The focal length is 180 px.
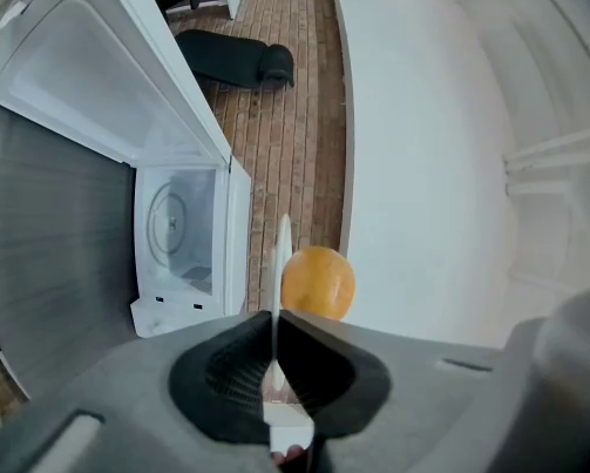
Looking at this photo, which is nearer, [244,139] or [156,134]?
[156,134]

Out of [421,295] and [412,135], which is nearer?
[412,135]

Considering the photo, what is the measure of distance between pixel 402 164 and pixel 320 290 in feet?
2.895

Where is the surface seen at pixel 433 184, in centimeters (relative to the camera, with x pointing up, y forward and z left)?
(25.3, 78.0, -71.8)

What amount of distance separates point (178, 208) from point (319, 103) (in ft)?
2.811

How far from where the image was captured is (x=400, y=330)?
2.858 feet

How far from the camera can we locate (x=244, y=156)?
793 mm

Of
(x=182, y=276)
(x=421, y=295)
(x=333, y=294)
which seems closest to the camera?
(x=333, y=294)

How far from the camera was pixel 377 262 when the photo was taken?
0.794 metres

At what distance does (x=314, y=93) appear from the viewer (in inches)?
31.02

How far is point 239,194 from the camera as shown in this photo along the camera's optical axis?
1.409 feet

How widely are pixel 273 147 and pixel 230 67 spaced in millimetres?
420

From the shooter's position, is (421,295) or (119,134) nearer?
(119,134)

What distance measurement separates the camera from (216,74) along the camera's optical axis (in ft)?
1.629

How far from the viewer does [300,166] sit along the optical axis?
0.832 m

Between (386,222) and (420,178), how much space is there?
297 mm

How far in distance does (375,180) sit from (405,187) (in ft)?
0.539

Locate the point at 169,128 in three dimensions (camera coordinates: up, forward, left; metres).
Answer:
(0.145, 0.178, 0.166)

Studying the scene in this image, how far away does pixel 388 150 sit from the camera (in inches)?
28.81

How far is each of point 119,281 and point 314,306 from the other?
0.456m

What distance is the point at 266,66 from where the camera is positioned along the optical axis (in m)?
0.590

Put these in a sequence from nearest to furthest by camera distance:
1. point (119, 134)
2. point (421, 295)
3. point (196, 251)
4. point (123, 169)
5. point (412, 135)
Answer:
1. point (119, 134)
2. point (123, 169)
3. point (196, 251)
4. point (412, 135)
5. point (421, 295)

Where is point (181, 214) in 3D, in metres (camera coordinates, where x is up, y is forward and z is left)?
(0.069, 0.495, 0.363)
